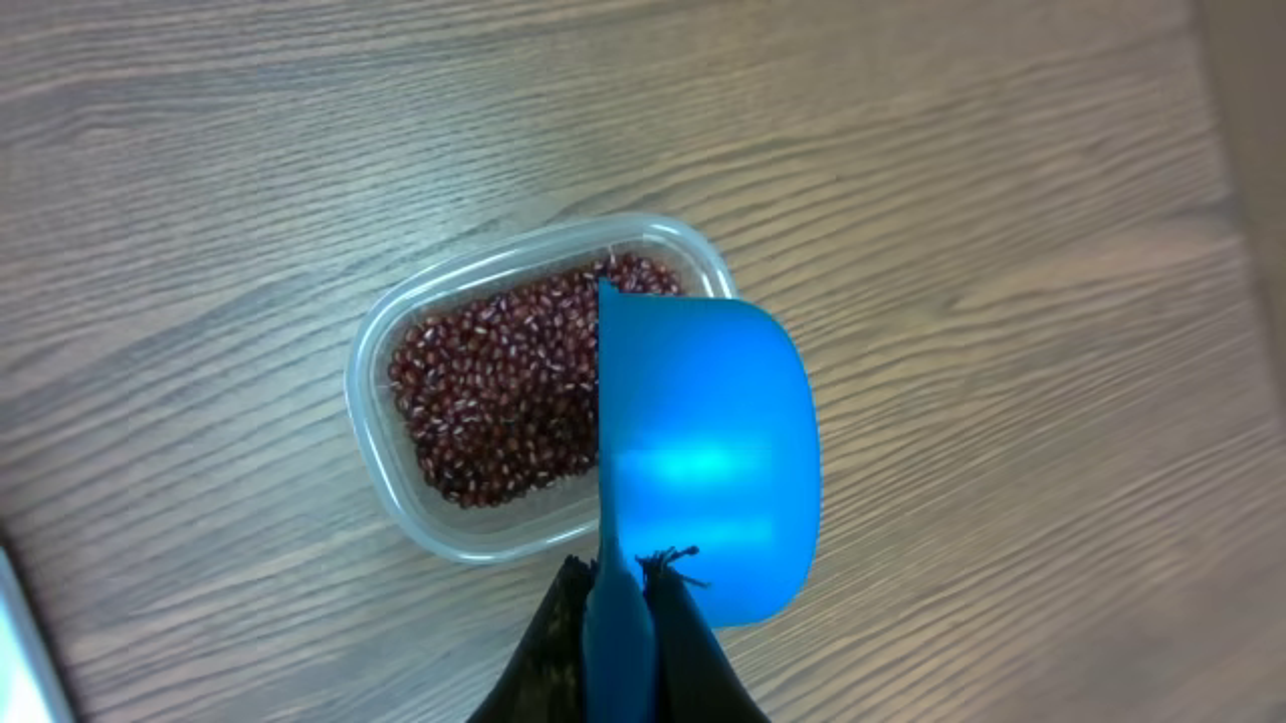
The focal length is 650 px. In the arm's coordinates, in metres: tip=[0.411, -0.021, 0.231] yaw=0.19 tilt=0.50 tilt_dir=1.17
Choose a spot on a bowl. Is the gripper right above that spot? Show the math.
Bowl: at (485, 535)
Where the gripper would land: (505, 426)
Error right in the picture ≈ -0.011 m
Error up in the picture ≈ -0.039 m
Picture right, in the arm's axes = (cos(yaw), sin(yaw)) = (cos(0.19), sin(0.19)) = (0.982, 0.189)
Picture up, in the arm's axes = (-sin(yaw), cos(yaw)) = (-0.189, 0.982)
Move = error right × picture right + error up × picture up = -0.011 × (0.982, 0.189) + (-0.039) × (-0.189, 0.982) = (-0.003, -0.040) m
New position = tip + move = (0.411, -0.021) + (-0.003, -0.040) = (0.408, -0.061) m
Distance to move = √((-0.003)² + (-0.040)²) = 0.040 m
Lined up (within 0.02 m)? 0.040 ≥ 0.02, so no
